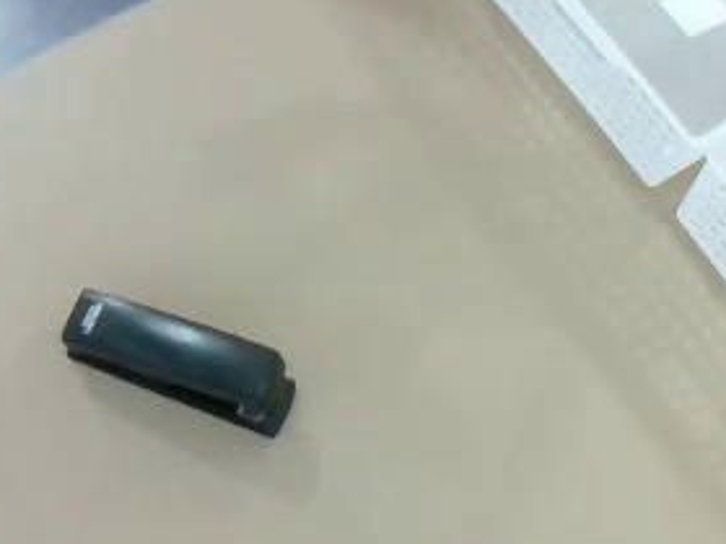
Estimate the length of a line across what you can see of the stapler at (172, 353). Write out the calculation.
Physical size ≈ 12.1 cm
Edges: (70, 313), (291, 401)
Size in the image = √((291 - 70)² + (401 - 313)²) = 238 px
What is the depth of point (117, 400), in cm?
47.5
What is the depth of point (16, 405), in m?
0.465
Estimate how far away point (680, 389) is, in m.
0.529
